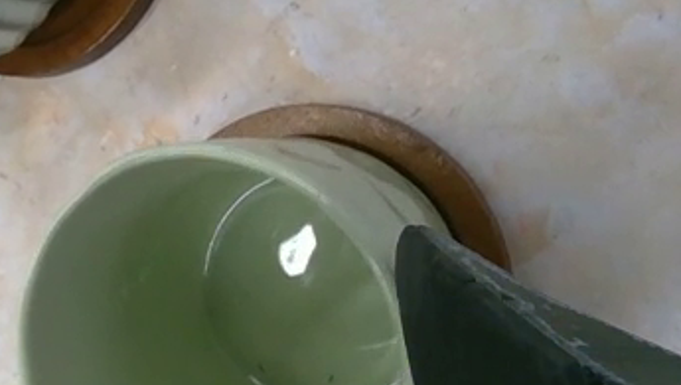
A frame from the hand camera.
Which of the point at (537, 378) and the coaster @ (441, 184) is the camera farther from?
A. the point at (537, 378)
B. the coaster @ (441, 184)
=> B
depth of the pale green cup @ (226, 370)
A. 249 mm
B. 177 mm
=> A
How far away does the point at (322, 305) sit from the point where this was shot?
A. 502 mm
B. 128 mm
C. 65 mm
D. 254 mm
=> D
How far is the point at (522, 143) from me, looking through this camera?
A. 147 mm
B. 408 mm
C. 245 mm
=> C
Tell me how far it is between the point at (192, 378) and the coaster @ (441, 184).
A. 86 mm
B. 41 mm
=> A
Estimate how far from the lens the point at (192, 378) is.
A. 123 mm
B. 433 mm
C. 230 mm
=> C
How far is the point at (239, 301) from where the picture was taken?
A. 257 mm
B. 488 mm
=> A
